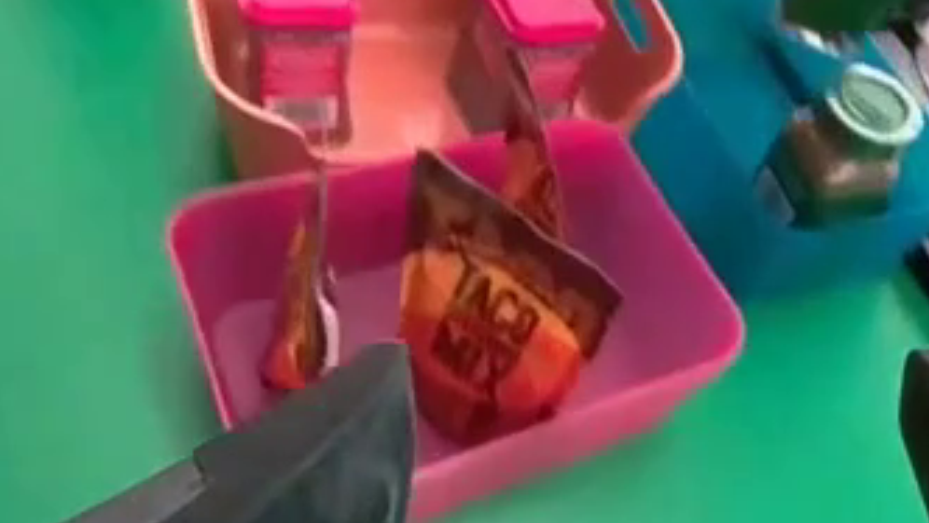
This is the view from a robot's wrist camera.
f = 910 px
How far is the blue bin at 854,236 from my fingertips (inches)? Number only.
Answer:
12.7
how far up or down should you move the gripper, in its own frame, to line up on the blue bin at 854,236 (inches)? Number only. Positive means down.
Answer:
3.7
